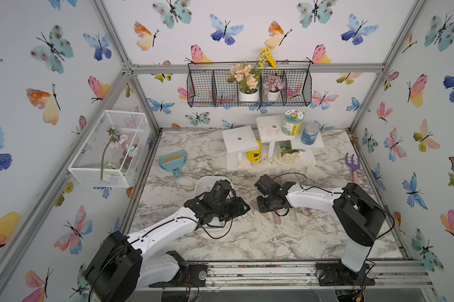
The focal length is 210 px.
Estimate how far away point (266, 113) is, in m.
1.191
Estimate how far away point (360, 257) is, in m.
0.577
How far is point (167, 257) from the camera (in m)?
0.629
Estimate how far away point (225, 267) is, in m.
0.782
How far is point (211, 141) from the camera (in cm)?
118.3
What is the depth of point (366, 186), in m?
0.995
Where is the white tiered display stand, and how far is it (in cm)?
(267, 147), 103.0 cm
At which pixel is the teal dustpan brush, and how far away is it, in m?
(173, 161), 1.068 m
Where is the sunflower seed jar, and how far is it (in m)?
(292, 127), 0.845 m
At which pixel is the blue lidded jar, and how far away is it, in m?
(310, 131), 0.894 m
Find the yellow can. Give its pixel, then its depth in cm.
(254, 156), 101.9 cm
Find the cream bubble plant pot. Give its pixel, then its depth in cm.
(287, 155), 100.4 cm
